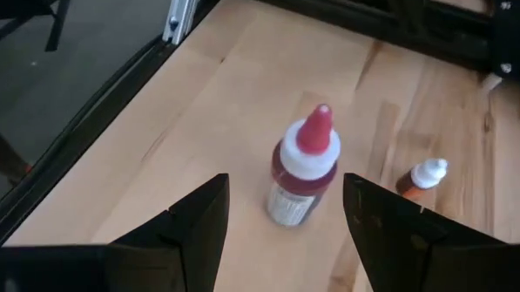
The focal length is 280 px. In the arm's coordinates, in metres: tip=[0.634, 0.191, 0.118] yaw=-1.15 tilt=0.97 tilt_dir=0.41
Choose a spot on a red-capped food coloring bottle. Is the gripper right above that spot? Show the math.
Red-capped food coloring bottle: pixel (303, 174)
Going straight down, the gripper lands at: (273, 252)
Offset right in the image ≈ 0.010 m
Offset up in the image ≈ 0.014 m
Image right, in the arm's axes = (cos(yaw), sin(yaw)) = (cos(-1.15), sin(-1.15)) = (0.408, -0.913)
Image up, in the arm's axes = (-sin(yaw), cos(yaw)) = (0.913, 0.408)
Move = offset right × image right + offset up × image up = 0.010 × (0.408, -0.913) + 0.014 × (0.913, 0.408) = (0.017, -0.003) m
Target = tip + move = (0.634, 0.191) + (0.017, -0.003) = (0.651, 0.188) m
Distance to move = √(0.017² + (-0.003)²) = 0.017 m
Lined up (within 0.02 m)? 0.017 < 0.02, so yes
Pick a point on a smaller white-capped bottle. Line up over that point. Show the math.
Smaller white-capped bottle: pixel (419, 180)
Going straight down, the gripper lands at: (273, 252)
Offset right in the image ≈ 0.102 m
Offset up in the image ≈ 0.041 m
Image right, in the arm's axes = (cos(yaw), sin(yaw)) = (cos(-1.15), sin(-1.15)) = (0.408, -0.913)
Image up, in the arm's axes = (-sin(yaw), cos(yaw)) = (0.913, 0.408)
Move = offset right × image right + offset up × image up = 0.102 × (0.408, -0.913) + 0.041 × (0.913, 0.408) = (0.079, -0.076) m
Target = tip + move = (0.634, 0.191) + (0.079, -0.076) = (0.713, 0.115) m
Distance to move = √(0.079² + (-0.076)²) = 0.110 m
Lined up to begin with (within 0.02 m)? 0.110 ≥ 0.02, so no
